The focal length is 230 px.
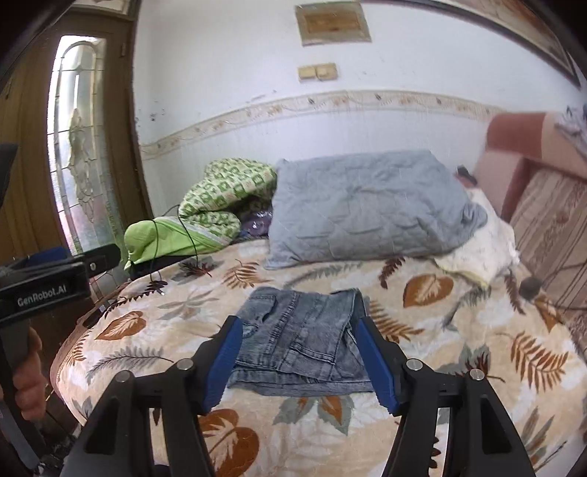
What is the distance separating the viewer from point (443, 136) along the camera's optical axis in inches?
32.76

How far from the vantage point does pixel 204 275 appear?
666 mm

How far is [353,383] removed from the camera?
0.26m

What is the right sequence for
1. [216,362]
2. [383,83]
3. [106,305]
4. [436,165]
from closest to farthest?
[216,362] < [106,305] < [436,165] < [383,83]

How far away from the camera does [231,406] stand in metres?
0.26

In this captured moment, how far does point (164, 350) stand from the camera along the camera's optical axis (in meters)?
0.36

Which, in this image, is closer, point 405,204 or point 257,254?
point 405,204

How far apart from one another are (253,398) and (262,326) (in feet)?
0.38

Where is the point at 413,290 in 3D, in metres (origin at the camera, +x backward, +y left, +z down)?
(-0.466, -0.279, 0.116)

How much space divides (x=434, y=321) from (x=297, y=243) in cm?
41.1

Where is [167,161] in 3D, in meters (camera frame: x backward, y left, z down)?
(-1.165, 0.750, -0.476)

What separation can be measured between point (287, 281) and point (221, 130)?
0.89 m

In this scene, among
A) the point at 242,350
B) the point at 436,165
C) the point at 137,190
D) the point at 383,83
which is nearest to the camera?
the point at 242,350

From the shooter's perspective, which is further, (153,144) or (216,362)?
(153,144)

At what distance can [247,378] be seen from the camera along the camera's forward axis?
26.9cm

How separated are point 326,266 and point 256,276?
0.651 feet

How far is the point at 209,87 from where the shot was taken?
3.166 feet

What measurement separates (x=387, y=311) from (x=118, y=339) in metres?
0.62

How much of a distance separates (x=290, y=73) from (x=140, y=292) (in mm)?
1098

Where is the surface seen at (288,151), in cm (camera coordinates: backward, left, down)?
(-102.8, 2.3, -41.3)

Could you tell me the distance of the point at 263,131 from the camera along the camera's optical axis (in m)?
1.01

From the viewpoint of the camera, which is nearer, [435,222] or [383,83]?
[435,222]

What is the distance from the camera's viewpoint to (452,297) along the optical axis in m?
0.41
